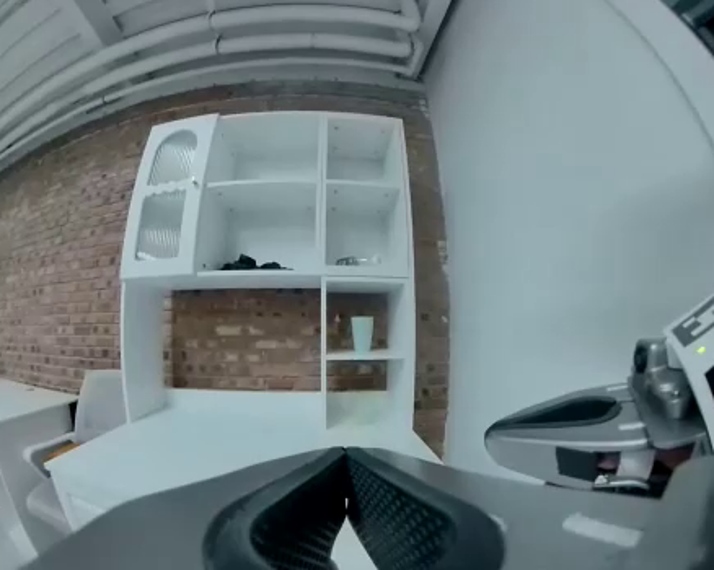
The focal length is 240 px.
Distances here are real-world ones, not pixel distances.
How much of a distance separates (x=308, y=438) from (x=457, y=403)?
2.420 feet

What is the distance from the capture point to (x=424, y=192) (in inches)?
51.36

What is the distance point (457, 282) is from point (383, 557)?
118.0cm

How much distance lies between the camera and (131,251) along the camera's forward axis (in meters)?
0.701

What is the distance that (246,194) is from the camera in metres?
0.882

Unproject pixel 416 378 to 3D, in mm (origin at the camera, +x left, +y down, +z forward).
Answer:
(-286, 438, 1090)

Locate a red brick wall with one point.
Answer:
(44, 293)

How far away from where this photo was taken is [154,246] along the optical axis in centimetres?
72.5

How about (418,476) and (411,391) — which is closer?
(418,476)

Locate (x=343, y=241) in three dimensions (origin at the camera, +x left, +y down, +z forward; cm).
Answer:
(5.9, -18.8, 107.7)

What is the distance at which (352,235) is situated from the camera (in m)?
1.090

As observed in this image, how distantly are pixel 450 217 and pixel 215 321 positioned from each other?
123.3 centimetres

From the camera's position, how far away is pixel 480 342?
3.071 feet

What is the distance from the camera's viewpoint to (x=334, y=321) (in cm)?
108.0

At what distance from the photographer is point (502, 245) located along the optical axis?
863 millimetres

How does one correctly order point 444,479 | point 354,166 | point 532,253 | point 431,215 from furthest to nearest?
1. point 431,215
2. point 354,166
3. point 532,253
4. point 444,479

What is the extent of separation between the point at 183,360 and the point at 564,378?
145.5 centimetres

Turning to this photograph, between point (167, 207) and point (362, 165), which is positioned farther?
point (362, 165)
